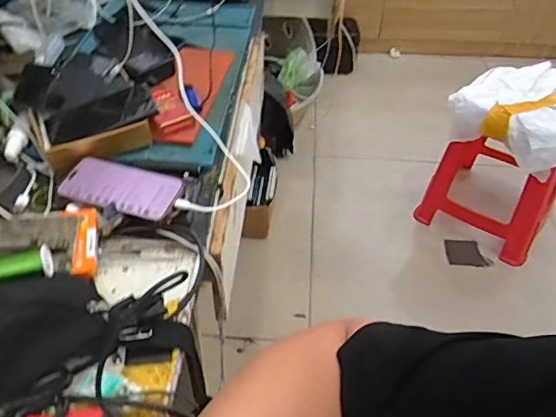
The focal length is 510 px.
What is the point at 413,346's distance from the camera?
1.524 meters

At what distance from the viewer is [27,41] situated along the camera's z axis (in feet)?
3.162

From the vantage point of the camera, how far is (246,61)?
1.008 metres

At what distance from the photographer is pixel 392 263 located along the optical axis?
1.665 metres

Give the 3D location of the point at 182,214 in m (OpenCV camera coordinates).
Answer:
(-0.125, 0.008, 0.662)

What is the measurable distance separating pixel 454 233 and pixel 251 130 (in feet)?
3.529

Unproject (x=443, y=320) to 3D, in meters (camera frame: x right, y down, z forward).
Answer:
(0.484, 0.327, 1.500)

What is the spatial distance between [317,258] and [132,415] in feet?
3.977

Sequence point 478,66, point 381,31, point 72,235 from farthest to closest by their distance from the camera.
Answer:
point 381,31 > point 478,66 > point 72,235

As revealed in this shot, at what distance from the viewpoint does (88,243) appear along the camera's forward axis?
0.603m

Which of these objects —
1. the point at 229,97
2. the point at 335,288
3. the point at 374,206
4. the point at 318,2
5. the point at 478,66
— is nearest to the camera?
the point at 229,97

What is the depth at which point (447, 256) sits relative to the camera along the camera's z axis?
1.686 meters

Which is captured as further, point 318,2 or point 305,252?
point 305,252

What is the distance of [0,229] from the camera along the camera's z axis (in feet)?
1.965

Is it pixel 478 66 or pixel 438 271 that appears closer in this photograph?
pixel 438 271

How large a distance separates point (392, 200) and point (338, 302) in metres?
0.484

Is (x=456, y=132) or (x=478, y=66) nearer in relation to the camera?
(x=456, y=132)

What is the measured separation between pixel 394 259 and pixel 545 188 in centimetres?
49.0

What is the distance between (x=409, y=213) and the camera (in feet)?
5.972

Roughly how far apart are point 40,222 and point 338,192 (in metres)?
1.333

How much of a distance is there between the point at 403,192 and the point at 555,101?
57.8 centimetres

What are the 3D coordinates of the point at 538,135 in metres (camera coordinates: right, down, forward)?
(0.689, -0.194, 1.363)

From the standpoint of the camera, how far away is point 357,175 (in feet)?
6.226
